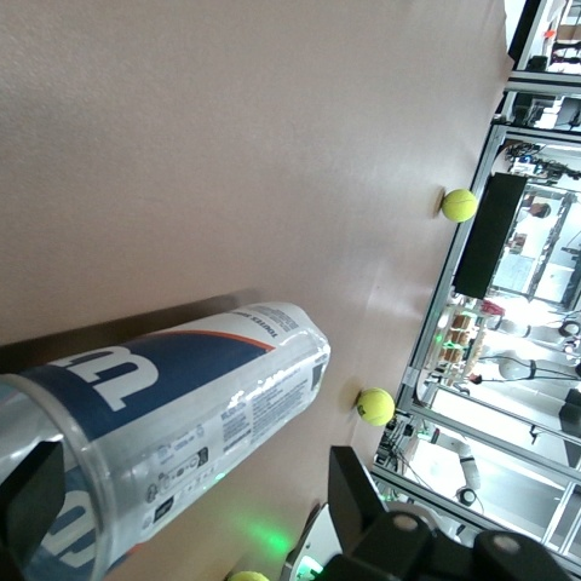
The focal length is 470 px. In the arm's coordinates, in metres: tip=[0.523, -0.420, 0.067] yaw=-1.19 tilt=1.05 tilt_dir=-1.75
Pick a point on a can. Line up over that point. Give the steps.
Can: at (161, 424)
Going straight down, the gripper lands at: (184, 465)
Offset right in the image: about 0.000 m
Offset up in the image: about 0.016 m
Image right, in the arm's axes = (cos(yaw), sin(yaw)) = (cos(-1.19), sin(-1.19)) = (0.372, -0.928)
Image up, in the arm's axes = (-sin(yaw), cos(yaw)) = (0.928, 0.372)
Move = offset right * image right + offset up * image up = 0.000 * (0.372, -0.928) + 0.016 * (0.928, 0.372) = (0.015, 0.006) m
New position = tip + move = (0.523, -0.420) + (0.015, 0.006) = (0.538, -0.414) m
Length of the move = sqrt(0.015^2 + 0.006^2) = 0.016 m
Already lined up (within 0.02 m)? 0.016 < 0.02, so yes
